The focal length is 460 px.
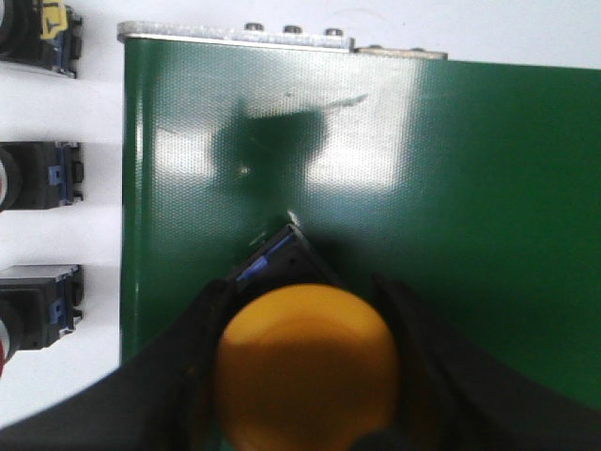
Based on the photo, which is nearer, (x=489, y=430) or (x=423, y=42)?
(x=489, y=430)

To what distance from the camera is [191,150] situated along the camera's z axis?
159 millimetres

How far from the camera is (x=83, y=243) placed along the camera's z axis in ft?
0.752

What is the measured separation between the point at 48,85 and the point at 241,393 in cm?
18.9

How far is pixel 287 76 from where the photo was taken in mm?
157

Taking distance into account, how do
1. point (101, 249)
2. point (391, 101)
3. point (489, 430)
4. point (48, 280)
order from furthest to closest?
point (101, 249) → point (48, 280) → point (391, 101) → point (489, 430)

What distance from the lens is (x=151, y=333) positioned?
0.165 metres

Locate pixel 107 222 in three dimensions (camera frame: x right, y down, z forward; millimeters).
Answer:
(-96, 9, 228)

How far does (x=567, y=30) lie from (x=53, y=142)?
244 mm

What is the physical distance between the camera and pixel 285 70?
0.157 metres

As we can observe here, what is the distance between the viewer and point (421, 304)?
0.107 meters

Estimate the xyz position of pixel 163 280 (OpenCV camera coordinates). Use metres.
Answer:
(-0.049, 0.027, 0.163)

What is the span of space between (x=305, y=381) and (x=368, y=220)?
0.081 metres

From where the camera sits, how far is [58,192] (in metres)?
0.201

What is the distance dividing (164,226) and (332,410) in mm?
93

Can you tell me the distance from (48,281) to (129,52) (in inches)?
4.38

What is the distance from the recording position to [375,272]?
0.548ft

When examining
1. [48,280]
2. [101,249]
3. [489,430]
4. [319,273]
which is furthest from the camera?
[101,249]

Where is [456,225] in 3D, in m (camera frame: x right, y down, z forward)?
(0.056, 0.007, 0.166)

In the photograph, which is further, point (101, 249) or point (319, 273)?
point (101, 249)

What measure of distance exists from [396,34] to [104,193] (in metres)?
0.161

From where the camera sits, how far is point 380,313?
0.400 ft

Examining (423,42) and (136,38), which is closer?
(136,38)
